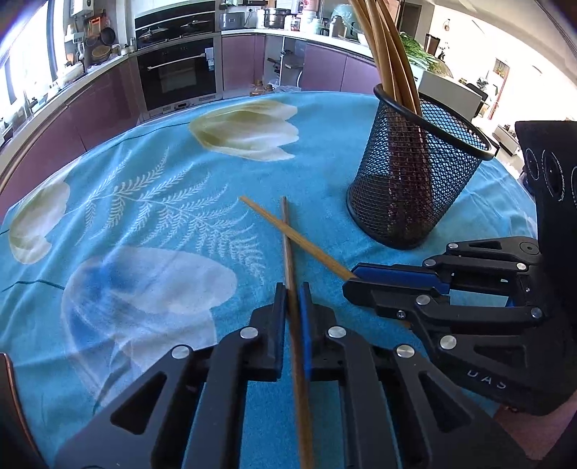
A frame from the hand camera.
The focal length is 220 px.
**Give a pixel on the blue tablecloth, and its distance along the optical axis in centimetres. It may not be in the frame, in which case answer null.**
(162, 217), 15 centimetres

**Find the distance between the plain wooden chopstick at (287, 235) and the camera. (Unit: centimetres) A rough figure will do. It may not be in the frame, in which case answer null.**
15 centimetres

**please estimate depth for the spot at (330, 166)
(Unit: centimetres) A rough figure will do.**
20 centimetres

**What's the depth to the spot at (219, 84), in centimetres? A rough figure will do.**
180 centimetres

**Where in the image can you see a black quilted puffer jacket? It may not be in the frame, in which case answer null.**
null

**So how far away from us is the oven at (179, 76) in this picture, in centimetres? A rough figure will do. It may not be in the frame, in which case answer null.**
153 centimetres

